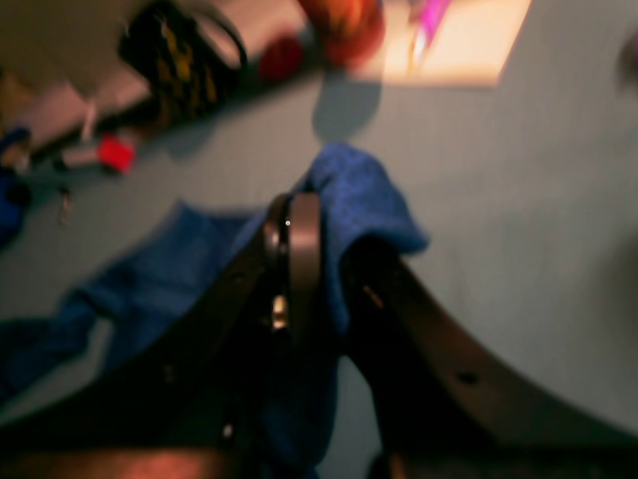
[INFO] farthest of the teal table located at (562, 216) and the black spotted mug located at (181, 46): black spotted mug
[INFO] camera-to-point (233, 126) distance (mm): 381
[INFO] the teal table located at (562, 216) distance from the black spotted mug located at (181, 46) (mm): 363
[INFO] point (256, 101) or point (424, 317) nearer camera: point (424, 317)
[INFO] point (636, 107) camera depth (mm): 213
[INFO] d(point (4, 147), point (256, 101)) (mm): 542
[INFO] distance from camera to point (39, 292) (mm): 455
